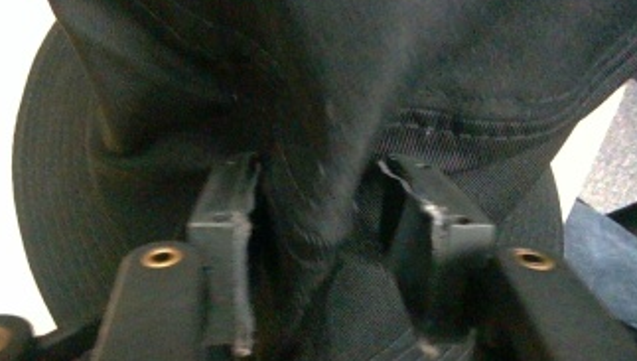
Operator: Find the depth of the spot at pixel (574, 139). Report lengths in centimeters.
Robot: approximately 42.8 centimeters
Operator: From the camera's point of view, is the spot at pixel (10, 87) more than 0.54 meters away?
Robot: no
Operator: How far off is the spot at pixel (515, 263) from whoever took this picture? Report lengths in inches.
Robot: approximately 3.0 inches
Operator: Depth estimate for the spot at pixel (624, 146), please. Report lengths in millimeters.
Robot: approximately 1309 millimeters
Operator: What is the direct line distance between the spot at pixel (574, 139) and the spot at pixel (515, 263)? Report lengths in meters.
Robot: approximately 0.415 meters
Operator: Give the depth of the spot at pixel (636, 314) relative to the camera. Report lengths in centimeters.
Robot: approximately 44.0 centimeters
